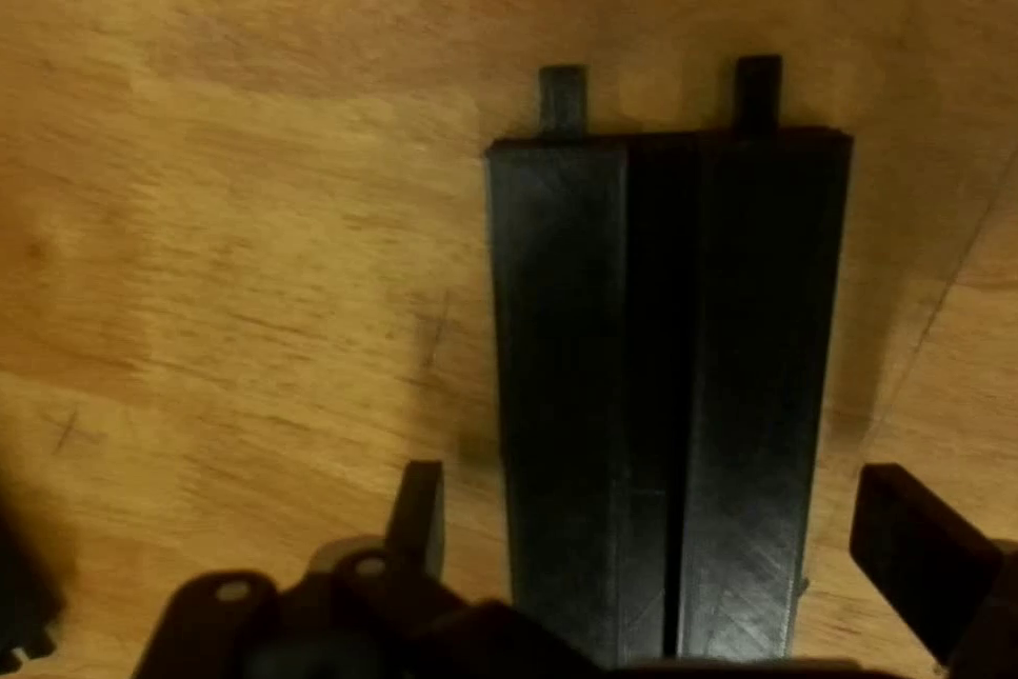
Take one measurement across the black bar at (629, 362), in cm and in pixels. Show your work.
Real span ~ 6.4 cm
Endpoints: (497, 367), (828, 356)
Span in the image = sqrt((828 - 497)**2 + (367 - 356)**2) = 331 px
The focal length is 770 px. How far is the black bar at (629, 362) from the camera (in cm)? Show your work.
Depth = focal length * real span / span in the image = 770 * 6.4 / 331 = 14.9 cm
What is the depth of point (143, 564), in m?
0.208
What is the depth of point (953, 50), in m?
0.137
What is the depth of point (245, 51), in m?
0.151
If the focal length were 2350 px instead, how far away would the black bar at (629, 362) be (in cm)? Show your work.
Depth = focal length * real span / span in the image = 2350 * 6.4 / 331 = 45.4 cm
